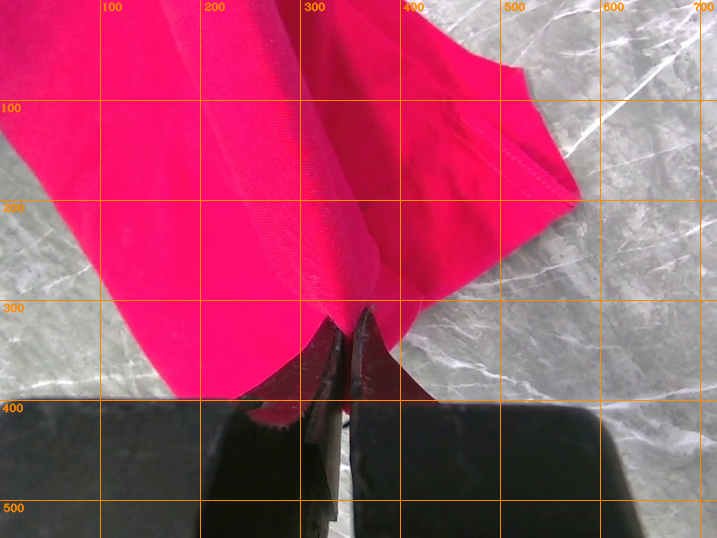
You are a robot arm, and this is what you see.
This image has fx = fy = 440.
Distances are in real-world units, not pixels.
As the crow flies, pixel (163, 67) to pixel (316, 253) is 6.5 inches.
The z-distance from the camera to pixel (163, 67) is 9.1 inches.
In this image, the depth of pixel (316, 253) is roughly 5.4 inches.
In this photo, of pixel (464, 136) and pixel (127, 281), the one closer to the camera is pixel (464, 136).
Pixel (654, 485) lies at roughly 8.9 inches from the camera.
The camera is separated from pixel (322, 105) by 8.2 inches.
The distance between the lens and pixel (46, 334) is 12.0 inches.
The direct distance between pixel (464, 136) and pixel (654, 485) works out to 8.0 inches.
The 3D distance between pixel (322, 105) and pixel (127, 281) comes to 6.2 inches.
